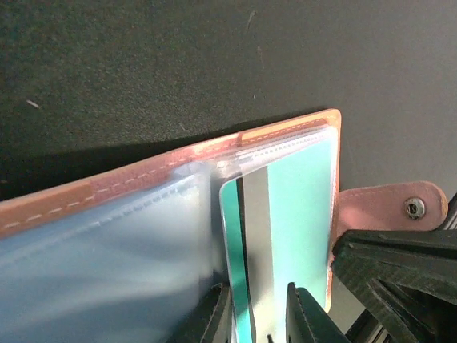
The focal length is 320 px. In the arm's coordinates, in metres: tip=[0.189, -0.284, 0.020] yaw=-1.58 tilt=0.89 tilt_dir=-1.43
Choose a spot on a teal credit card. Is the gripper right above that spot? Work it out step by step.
Teal credit card: at (278, 206)
Where the gripper would land: (251, 299)
Offset right in the picture: about 0.013 m
Offset up in the picture: about 0.027 m
Picture right, in the arm's axes = (cos(yaw), sin(yaw)) = (cos(-1.58), sin(-1.58)) = (-0.009, -1.000)
Picture up, in the arm's axes = (-sin(yaw), cos(yaw)) = (1.000, -0.009)
Move = offset right * picture right + offset up * picture up = 0.013 * (-0.009, -1.000) + 0.027 * (1.000, -0.009) = (0.027, -0.013) m
Target = tip + move = (0.189, -0.284) + (0.027, -0.013) = (0.216, -0.297) m
Length of the move = sqrt(0.027^2 + (-0.013)^2) = 0.030 m
Lined up (within 0.02 m)? 0.030 >= 0.02, so no
